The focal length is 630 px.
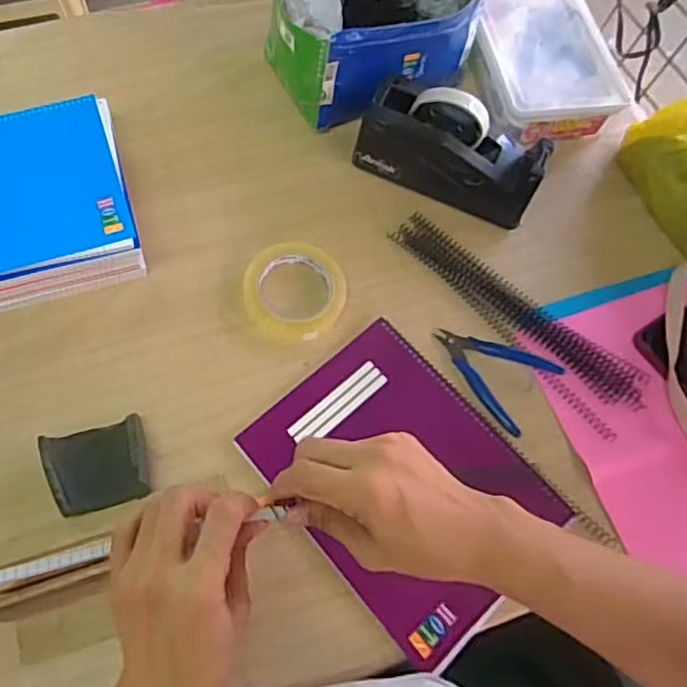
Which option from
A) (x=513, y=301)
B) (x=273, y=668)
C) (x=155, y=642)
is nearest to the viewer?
(x=155, y=642)

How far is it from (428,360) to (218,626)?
15.40 inches

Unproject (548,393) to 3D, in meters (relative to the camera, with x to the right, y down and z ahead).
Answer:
(0.201, 0.045, 0.688)

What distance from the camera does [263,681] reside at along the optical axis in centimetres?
56.1

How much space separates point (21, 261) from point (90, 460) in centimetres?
21.4

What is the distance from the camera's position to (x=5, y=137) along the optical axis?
635 millimetres

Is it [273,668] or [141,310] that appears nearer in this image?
[273,668]

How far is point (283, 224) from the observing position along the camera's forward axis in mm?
712

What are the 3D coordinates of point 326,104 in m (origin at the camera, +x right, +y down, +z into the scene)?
(-0.024, -0.287, 0.724)

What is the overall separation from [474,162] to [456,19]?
16.5 centimetres

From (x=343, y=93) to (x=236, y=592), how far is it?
0.58 m

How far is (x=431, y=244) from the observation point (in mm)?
726

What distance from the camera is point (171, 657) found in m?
0.33

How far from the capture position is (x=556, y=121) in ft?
2.60

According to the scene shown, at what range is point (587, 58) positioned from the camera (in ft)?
2.69

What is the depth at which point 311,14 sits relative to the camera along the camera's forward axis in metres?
0.72

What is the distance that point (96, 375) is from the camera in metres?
0.61

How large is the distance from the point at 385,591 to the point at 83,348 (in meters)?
0.37

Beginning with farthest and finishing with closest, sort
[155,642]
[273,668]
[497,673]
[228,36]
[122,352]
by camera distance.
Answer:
[497,673], [228,36], [122,352], [273,668], [155,642]

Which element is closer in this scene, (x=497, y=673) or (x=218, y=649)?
(x=218, y=649)

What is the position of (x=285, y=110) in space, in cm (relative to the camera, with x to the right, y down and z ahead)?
(-7.8, -30.2, 77.4)

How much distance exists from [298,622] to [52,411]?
0.29m

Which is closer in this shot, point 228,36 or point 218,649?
point 218,649
